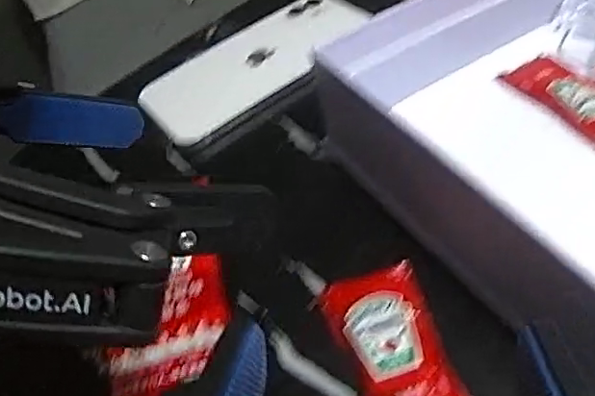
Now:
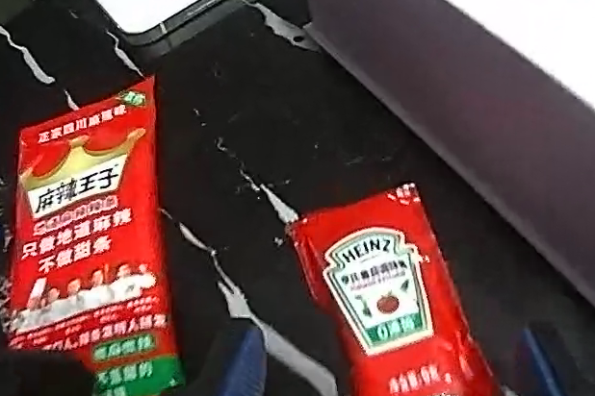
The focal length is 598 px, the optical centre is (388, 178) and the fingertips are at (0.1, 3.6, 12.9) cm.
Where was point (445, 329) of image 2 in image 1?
[431, 361]
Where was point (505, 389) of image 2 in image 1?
out of view
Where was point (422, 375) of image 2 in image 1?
[414, 391]
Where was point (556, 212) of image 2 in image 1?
[504, 284]
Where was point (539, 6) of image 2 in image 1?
[498, 126]
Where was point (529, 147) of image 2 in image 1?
[482, 240]
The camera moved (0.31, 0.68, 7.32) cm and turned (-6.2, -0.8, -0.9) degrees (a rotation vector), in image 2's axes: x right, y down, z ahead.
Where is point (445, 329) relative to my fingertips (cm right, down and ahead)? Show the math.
In image 1: (431, 361)
Lens distortion: too large to triangulate
Depth ≈ 14.4 cm
Right of the camera = (x - centre x) * depth / focal length = (445 - 388) * 14.4 / 598 = 1.4 cm
Down from the camera = (y - centre y) * depth / focal length = (329 - 178) * 14.4 / 598 = 3.6 cm
From the fingertips = (right, down, depth) - fingertips = (1.4, 3.6, 14.4) - (0.1, 3.6, 12.9) = (1.3, 0.0, 1.5) cm
Would the fingertips close on that exact spot? maybe
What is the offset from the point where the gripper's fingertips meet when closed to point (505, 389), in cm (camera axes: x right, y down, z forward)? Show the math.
In image 1: out of view, so can't triangulate
Depth ≈ 13.8 cm
Right of the camera ≈ 2.9 cm
Down from the camera ≈ 5.2 cm
From the fingertips = (right, down, depth) - fingertips = (2.9, 5.2, 13.8) - (0.1, 3.6, 12.9) = (2.8, 1.6, 0.9) cm
Would the fingertips close on that exact spot? maybe
